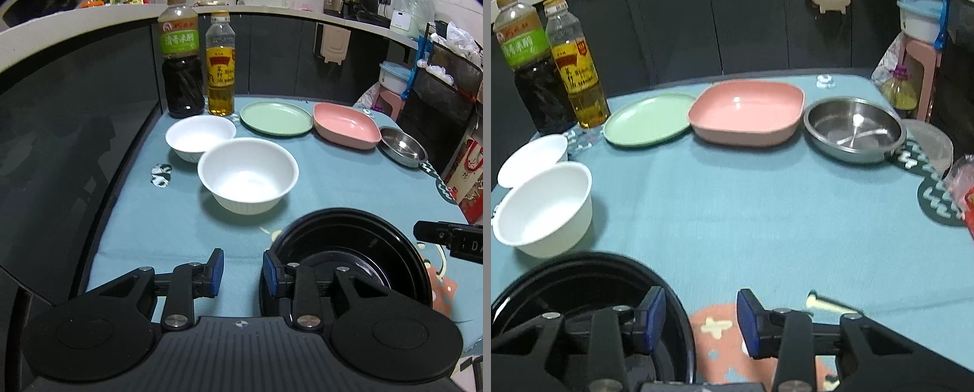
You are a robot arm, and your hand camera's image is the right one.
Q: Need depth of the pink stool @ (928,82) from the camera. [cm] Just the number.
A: 94.7
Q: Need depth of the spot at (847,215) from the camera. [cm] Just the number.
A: 28.9
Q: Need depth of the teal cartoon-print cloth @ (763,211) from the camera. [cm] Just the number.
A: 30.4
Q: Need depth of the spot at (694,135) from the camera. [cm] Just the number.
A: 41.5
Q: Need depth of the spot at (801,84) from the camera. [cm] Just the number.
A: 50.1
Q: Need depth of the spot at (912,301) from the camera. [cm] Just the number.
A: 21.5
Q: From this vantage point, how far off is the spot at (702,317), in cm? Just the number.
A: 22.7
